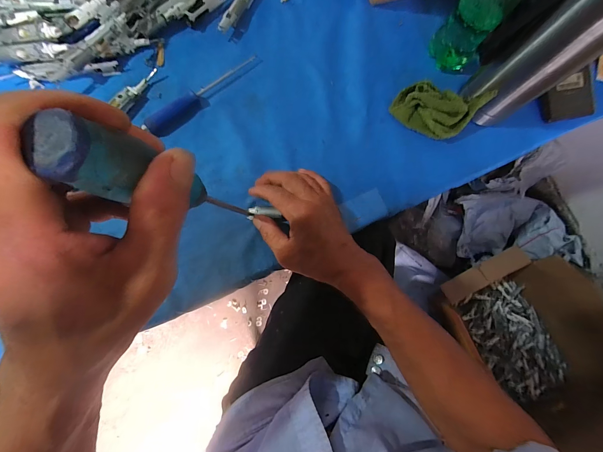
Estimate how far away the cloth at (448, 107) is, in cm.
37.6
